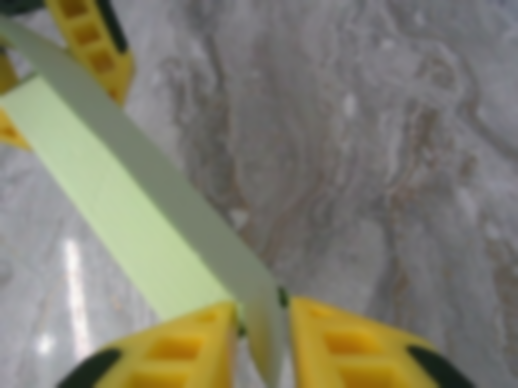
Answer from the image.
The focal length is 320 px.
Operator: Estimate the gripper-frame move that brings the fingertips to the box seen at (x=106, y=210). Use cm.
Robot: left 5.8 centimetres, up 1.6 centimetres, forward 3.5 centimetres
